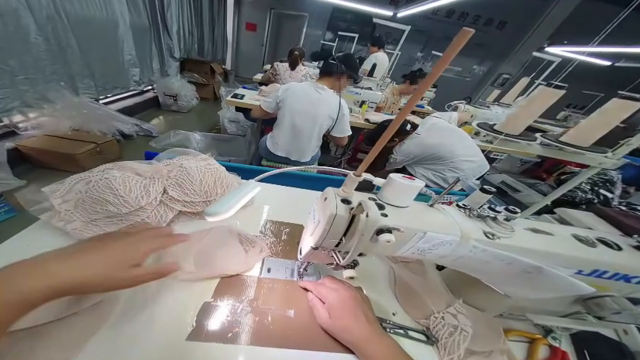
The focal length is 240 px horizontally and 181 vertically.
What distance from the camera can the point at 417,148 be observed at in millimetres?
1496

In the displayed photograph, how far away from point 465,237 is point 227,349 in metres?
0.323

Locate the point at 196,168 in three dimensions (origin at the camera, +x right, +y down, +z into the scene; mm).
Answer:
(-238, -30, 443)

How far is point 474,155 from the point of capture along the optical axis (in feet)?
5.056

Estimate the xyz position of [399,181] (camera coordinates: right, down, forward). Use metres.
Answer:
(0.086, 0.003, 0.283)

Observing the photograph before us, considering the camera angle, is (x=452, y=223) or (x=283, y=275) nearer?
(x=452, y=223)

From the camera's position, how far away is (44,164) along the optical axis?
1334 millimetres

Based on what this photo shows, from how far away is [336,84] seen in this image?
47.82 inches

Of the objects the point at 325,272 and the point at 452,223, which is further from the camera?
the point at 325,272

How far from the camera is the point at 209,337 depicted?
25.1 cm

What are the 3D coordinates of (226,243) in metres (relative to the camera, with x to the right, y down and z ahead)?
(-0.165, 0.147, 0.394)

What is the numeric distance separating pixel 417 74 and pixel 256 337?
7.943 feet

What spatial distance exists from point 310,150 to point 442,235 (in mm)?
1009

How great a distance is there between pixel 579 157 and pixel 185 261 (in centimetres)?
79.4

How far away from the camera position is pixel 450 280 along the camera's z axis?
440mm

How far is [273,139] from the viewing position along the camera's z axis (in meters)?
1.238

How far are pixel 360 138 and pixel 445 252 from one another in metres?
1.708

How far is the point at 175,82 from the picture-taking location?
104.93 inches

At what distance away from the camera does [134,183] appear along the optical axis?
1.210ft

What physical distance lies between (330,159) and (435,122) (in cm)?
91.4
